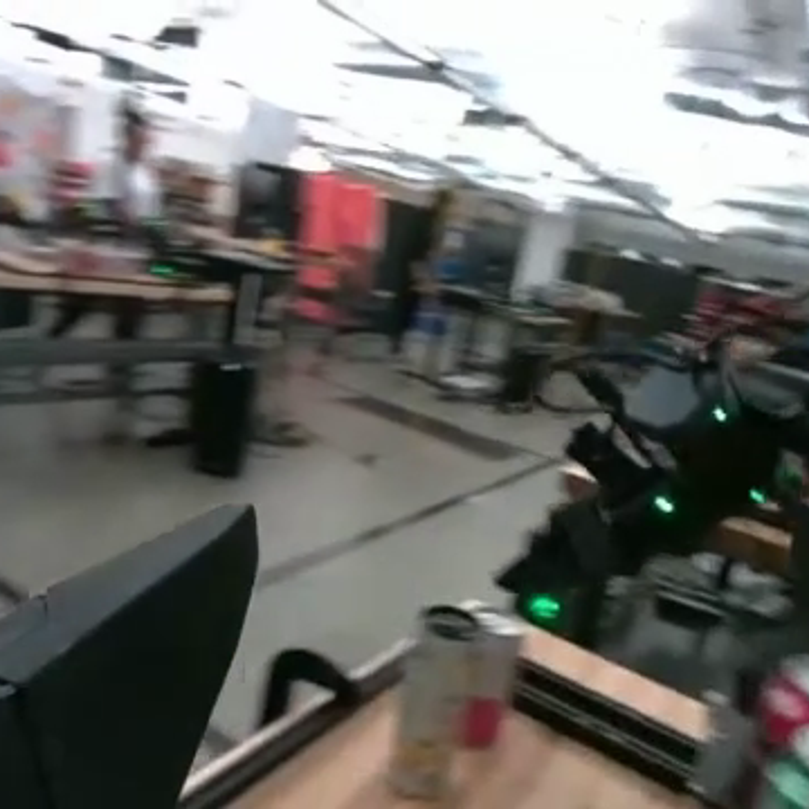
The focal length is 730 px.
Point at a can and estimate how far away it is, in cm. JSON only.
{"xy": [432, 695], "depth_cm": 59.8}
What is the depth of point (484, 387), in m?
5.753
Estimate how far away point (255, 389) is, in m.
3.541
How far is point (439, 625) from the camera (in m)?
0.608
